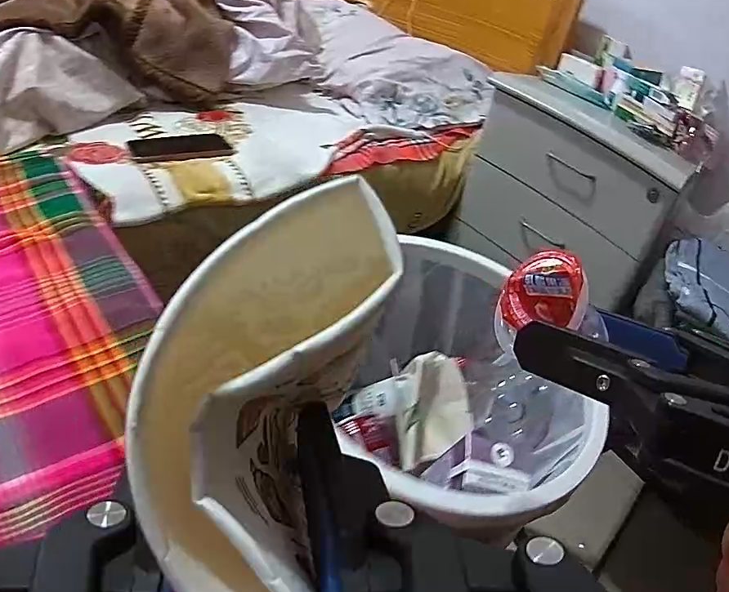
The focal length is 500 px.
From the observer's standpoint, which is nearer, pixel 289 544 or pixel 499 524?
pixel 289 544

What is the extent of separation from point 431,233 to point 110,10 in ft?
2.465

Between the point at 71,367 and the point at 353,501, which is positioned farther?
the point at 71,367

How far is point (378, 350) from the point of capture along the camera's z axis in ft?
1.446

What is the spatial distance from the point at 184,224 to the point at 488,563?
609 mm

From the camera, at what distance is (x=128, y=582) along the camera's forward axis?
0.204 feet

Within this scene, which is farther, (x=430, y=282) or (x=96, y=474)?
(x=430, y=282)

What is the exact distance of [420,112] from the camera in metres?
0.962

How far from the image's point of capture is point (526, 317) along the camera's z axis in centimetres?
18.3

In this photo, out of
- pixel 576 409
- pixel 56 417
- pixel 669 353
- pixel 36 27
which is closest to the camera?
pixel 669 353

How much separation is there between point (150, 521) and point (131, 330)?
22.1 centimetres

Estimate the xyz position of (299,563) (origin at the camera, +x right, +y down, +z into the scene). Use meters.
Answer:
(-0.009, 0.046, 0.077)

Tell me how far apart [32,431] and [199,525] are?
0.182 meters

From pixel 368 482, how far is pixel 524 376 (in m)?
0.280

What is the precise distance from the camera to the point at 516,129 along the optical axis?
836 mm

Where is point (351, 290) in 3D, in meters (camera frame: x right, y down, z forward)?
(-0.002, -0.001, 0.085)

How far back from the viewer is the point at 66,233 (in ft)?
1.013

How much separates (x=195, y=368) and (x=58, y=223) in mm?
314

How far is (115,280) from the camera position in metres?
0.288

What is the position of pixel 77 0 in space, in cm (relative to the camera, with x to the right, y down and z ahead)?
(-47.8, -53.6, 67.3)

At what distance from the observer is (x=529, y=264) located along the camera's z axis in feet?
0.614

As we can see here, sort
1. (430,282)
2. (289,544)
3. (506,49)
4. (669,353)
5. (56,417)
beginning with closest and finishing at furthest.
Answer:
1. (289,544)
2. (669,353)
3. (56,417)
4. (430,282)
5. (506,49)

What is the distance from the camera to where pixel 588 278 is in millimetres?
829
